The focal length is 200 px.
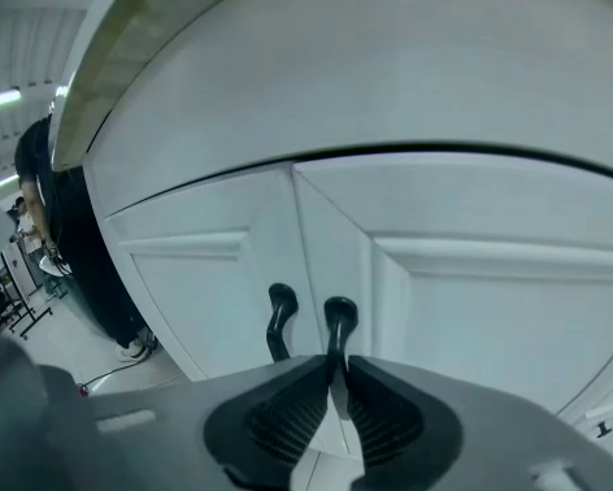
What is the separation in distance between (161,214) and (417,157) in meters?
0.166

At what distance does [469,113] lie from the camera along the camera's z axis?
0.044 meters

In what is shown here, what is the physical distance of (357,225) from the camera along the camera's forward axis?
78 mm

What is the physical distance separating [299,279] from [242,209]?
47 mm

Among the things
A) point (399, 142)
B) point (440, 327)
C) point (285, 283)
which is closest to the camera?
point (399, 142)

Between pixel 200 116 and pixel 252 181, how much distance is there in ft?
0.144

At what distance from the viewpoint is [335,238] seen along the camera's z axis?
0.277 ft

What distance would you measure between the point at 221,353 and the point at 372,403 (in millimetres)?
186

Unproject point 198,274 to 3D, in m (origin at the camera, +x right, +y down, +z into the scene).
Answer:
(-0.085, 0.022, 0.147)

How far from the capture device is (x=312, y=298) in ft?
0.347

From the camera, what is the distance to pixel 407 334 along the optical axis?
0.295 feet

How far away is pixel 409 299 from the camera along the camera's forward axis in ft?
0.267

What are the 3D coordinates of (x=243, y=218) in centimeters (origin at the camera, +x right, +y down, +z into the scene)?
(-3.3, -1.4, 10.4)

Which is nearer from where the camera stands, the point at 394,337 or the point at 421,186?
the point at 421,186

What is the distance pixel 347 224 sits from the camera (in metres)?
0.079

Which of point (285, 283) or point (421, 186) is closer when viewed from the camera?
point (421, 186)

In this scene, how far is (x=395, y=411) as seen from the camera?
0.191ft
